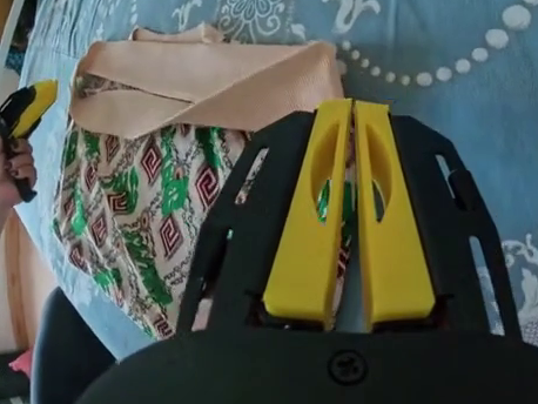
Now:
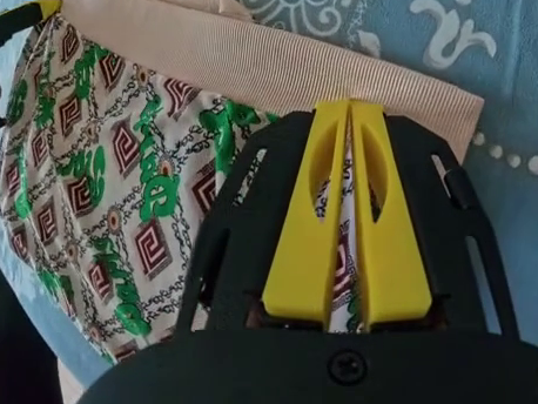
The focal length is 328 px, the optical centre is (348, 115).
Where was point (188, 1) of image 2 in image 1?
[185, 38]
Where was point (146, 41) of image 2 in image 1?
[161, 72]
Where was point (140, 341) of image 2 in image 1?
[168, 309]
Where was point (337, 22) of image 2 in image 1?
[278, 24]
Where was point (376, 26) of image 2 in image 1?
[301, 18]
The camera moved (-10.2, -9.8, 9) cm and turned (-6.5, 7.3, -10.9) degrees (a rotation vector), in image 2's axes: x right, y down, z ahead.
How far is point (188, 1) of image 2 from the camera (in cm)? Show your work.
Same point in image 1: (185, 38)
Lens distortion: too large to triangulate
Estimated depth ≈ 32.7 cm
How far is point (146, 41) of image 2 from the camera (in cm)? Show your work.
Same point in image 1: (161, 72)
Lens distortion: too large to triangulate
Estimated depth ≈ 33.9 cm
